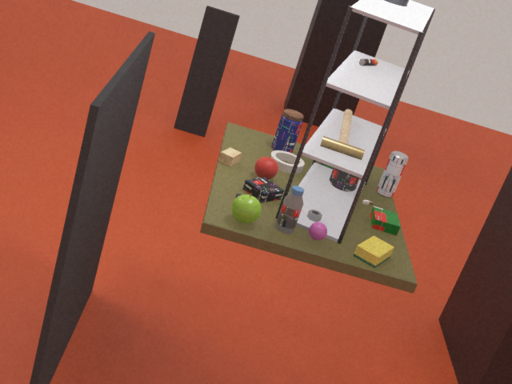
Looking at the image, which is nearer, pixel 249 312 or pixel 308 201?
pixel 308 201

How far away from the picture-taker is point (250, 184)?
2.007 m

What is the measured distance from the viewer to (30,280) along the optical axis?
271.4cm

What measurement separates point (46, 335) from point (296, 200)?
72.4 cm

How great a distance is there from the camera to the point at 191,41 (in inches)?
245.50

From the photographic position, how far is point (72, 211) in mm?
1792

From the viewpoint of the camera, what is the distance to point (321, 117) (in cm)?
519.0

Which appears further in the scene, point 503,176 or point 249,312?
point 503,176

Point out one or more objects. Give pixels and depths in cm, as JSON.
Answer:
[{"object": "can", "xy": [392, 174], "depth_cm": 224.5}]

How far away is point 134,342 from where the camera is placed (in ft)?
8.441

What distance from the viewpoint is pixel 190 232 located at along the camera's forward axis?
11.057 feet

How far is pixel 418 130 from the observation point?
5848 millimetres

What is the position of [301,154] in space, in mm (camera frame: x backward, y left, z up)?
(-1857, -110, 92)

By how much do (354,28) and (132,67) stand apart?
3.122 metres

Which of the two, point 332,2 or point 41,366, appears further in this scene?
point 332,2

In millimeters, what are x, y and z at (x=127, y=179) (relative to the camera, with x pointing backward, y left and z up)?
(-3650, 613, 59)

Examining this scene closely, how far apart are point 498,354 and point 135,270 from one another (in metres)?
1.375

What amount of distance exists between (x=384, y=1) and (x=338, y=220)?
57.5 cm
